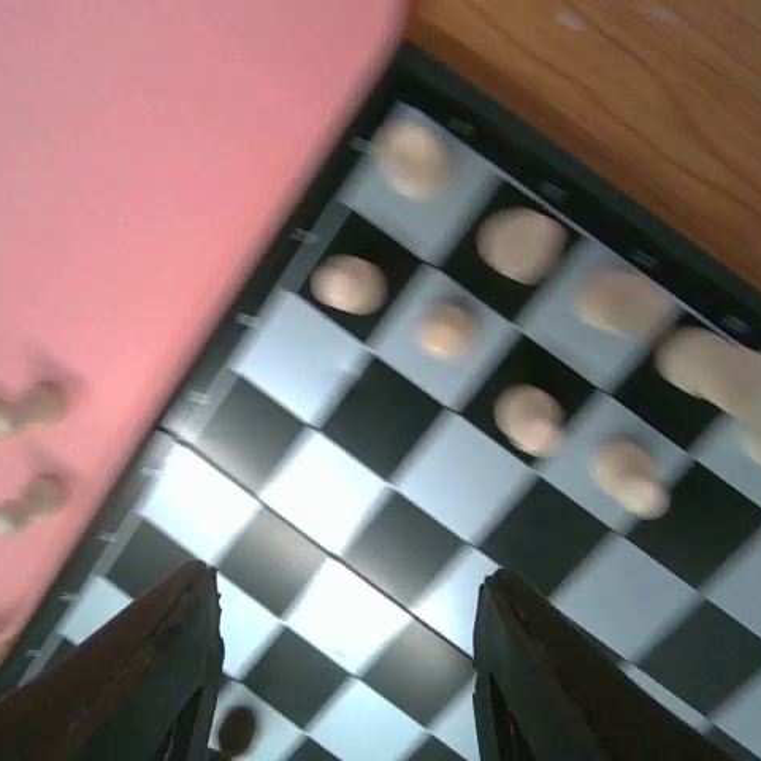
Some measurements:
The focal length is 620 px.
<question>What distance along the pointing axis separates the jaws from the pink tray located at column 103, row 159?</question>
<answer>14.9 cm along the approach axis.</answer>
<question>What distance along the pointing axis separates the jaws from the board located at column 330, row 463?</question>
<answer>9.9 cm along the approach axis.</answer>
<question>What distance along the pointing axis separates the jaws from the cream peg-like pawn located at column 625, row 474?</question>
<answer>7.2 cm along the approach axis.</answer>
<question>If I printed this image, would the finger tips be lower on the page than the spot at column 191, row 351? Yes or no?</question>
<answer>Yes.</answer>
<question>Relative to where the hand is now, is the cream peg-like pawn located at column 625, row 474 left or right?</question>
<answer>Right, judging by the image.</answer>
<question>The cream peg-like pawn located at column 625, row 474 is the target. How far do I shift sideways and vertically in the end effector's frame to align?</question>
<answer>Shift 7.4 cm to the right and 2.5 cm down.</answer>
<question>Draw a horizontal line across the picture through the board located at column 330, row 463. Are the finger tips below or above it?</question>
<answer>In the picture, the finger tips are below the board located at column 330, row 463.</answer>
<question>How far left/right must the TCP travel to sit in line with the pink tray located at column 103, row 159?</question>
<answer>My estimate is 8.6 cm to the left.</answer>
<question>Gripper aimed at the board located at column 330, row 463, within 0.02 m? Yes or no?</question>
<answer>No</answer>
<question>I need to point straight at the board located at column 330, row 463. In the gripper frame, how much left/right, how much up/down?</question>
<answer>The sideways and vertical offset from the gripper's axis to the board located at column 330, row 463 is 0.8 cm to the left and 4.1 cm down.</answer>
